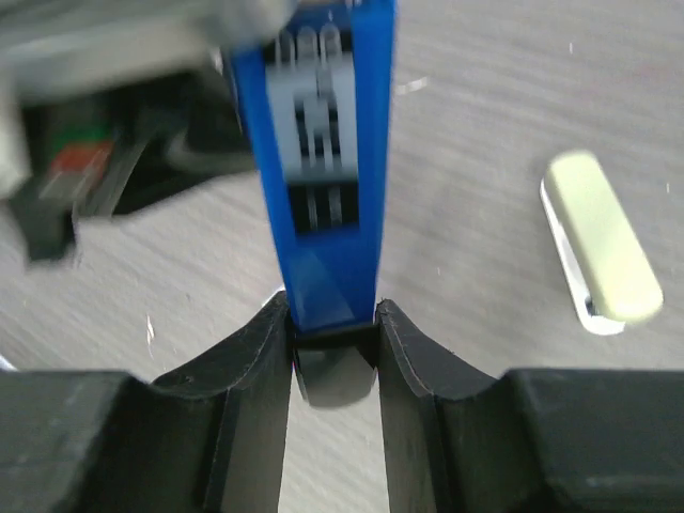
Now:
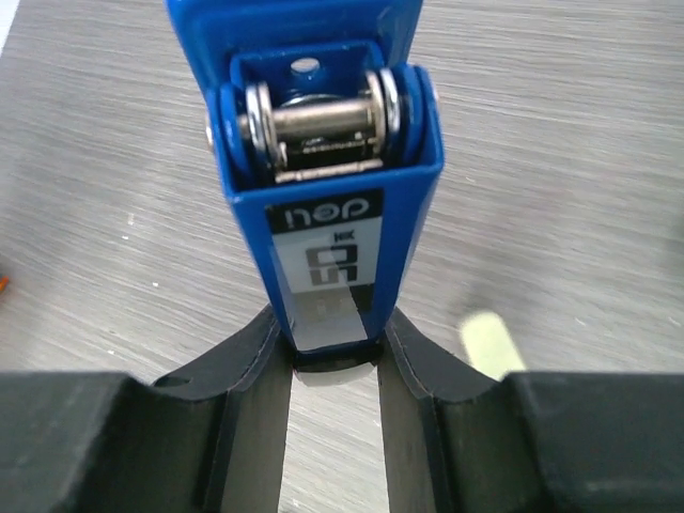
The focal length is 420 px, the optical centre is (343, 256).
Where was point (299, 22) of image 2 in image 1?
out of view
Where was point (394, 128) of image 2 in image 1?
moved
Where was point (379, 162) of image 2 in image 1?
moved
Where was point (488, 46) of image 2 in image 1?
out of view
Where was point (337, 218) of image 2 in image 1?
moved
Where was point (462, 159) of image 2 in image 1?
[566, 28]
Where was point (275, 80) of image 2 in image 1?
moved
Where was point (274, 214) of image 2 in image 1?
moved
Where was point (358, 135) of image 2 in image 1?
out of view
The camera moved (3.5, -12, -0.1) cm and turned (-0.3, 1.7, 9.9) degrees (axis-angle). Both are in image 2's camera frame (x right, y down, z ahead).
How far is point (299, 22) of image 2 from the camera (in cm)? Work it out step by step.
Same point in image 1: out of view, so can't triangulate
Estimated depth: about 5.7 cm
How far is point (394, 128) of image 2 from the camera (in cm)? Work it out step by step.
Same point in image 1: it moved, so can't triangulate
Estimated depth: about 6.0 cm
